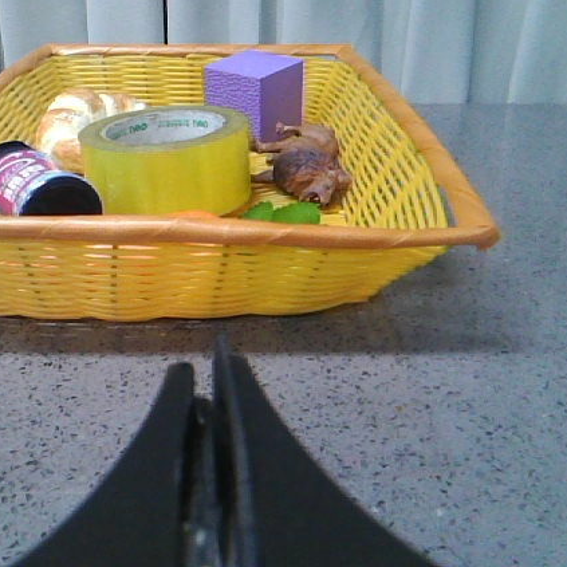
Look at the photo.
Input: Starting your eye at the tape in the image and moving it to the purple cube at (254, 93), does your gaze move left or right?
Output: right
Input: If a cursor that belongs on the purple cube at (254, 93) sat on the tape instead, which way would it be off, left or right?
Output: left
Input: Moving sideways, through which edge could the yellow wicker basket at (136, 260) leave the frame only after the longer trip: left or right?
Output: right
